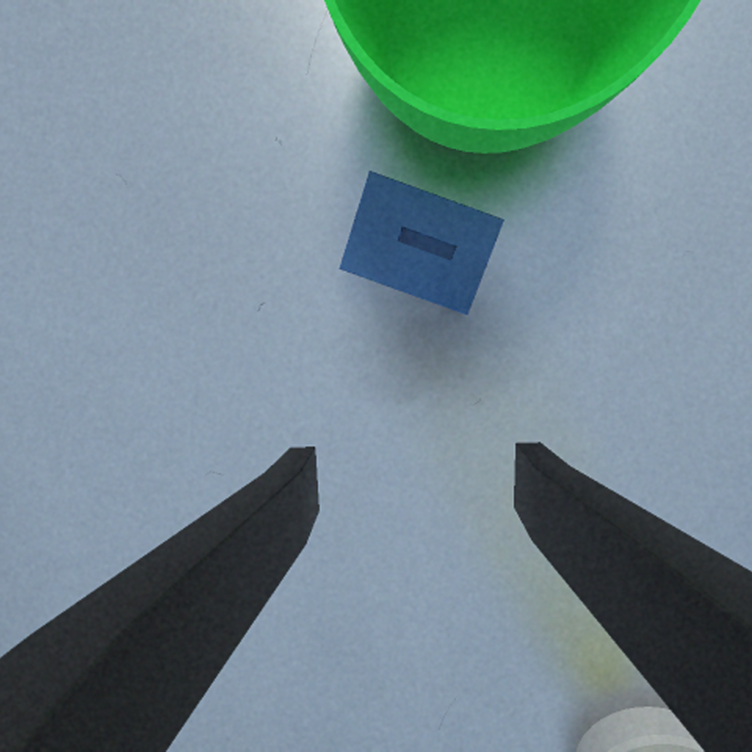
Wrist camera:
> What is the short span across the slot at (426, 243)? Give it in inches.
0.3
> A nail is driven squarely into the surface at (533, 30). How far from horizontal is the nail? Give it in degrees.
90
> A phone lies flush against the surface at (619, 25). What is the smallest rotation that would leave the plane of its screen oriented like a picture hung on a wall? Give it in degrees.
20
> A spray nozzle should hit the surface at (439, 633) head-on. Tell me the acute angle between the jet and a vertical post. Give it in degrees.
0
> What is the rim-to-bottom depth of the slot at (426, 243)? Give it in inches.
0.2
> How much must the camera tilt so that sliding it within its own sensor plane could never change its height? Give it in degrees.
14
